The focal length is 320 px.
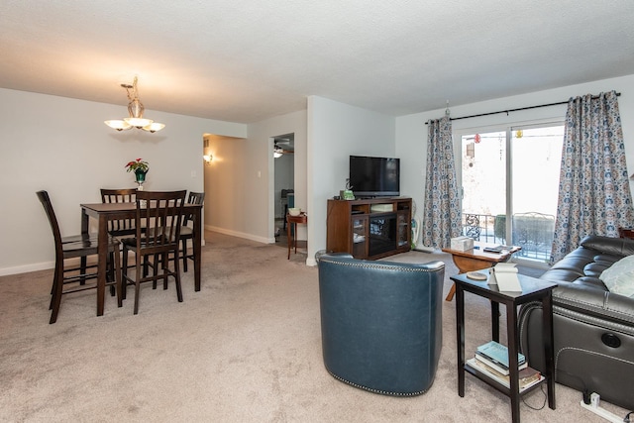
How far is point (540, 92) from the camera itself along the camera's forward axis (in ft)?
13.5

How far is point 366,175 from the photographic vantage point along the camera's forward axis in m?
4.77

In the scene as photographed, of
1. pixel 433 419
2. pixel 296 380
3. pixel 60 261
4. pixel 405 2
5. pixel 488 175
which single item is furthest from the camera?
pixel 488 175

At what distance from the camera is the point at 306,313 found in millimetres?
2686

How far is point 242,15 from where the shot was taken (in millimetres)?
2230

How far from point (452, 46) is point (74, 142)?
4.78 meters

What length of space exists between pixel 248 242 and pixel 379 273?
485 centimetres

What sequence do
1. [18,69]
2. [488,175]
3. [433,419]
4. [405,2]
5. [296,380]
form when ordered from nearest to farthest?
1. [433,419]
2. [296,380]
3. [405,2]
4. [18,69]
5. [488,175]

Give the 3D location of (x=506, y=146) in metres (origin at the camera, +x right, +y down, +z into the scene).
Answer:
(2.67, -0.92, 4.51)

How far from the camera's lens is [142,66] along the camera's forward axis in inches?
125

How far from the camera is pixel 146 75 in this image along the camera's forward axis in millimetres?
3428

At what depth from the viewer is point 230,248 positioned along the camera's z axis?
18.0 ft

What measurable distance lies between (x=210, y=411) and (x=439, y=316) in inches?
47.3

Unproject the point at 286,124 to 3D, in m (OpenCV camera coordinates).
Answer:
(-0.51, -1.46, 5.37)

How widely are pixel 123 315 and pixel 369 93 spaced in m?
3.67

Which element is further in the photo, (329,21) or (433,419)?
(329,21)

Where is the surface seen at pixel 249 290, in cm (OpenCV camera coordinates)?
(-70, 82, 331)

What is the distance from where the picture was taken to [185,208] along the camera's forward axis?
3.08m

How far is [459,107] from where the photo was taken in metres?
4.88

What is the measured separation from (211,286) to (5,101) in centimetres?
343

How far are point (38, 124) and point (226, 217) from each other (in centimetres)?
349

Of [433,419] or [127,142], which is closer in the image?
[433,419]

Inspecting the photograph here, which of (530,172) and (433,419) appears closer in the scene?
(433,419)
